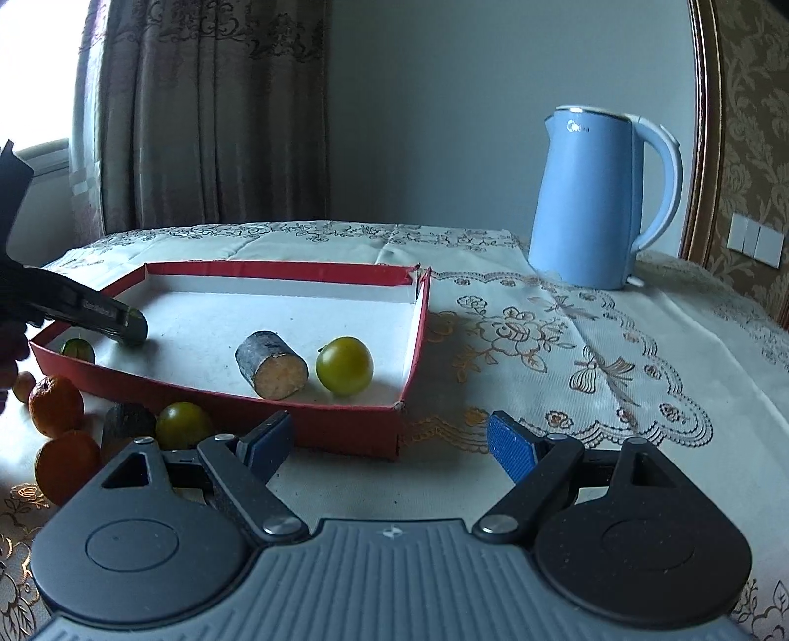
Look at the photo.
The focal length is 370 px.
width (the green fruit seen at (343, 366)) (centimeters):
3.4
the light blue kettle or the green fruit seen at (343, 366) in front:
green fruit
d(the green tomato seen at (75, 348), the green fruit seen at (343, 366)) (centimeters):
21.5
